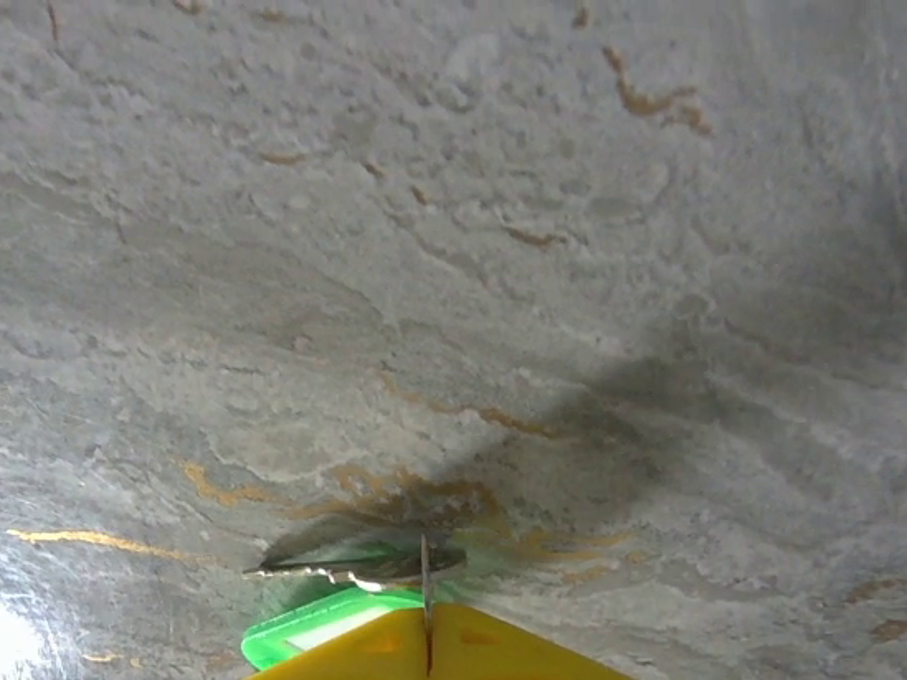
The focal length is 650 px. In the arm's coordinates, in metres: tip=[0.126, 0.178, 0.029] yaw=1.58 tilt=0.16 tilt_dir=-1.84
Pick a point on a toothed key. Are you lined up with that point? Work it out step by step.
Toothed key: at (354, 566)
Where the gripper would land: (444, 563)
Gap right in the image ≈ -0.016 m
Gap up in the image ≈ -0.003 m
Image right, in the arm's axes = (cos(yaw), sin(yaw)) = (cos(1.58), sin(1.58)) = (-0.009, 1.000)
Image up, in the arm's axes = (-sin(yaw), cos(yaw)) = (-1.000, -0.009)
Move = gap right * image right + gap up * image up = -0.016 * (-0.009, 1.000) + (-0.003) * (-1.000, -0.009) = (0.003, -0.016) m
Goal = tip + move = (0.126, 0.178) + (0.003, -0.016) = (0.129, 0.162) m
Distance to move = sqrt(0.003^2 + (-0.016)^2) = 0.016 m
Lined up (within 0.02 m)? 0.016 < 0.02, so yes
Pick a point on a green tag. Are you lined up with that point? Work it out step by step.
Green tag: at (304, 628)
Where the gripper would land: (444, 563)
Gap right in the image ≈ -0.025 m
Gap up in the image ≈ -0.016 m
Image right, in the arm's axes = (cos(yaw), sin(yaw)) = (cos(1.58), sin(1.58)) = (-0.009, 1.000)
Image up, in the arm's axes = (-sin(yaw), cos(yaw)) = (-1.000, -0.009)
Move = gap right * image right + gap up * image up = -0.025 * (-0.009, 1.000) + (-0.016) * (-1.000, -0.009) = (0.016, -0.025) m
Goal = tip + move = (0.126, 0.178) + (0.016, -0.025) = (0.142, 0.153) m
Distance to move = sqrt(0.016^2 + (-0.025)^2) = 0.030 m
Lined up (within 0.02 m)? 0.030 >= 0.02, so no
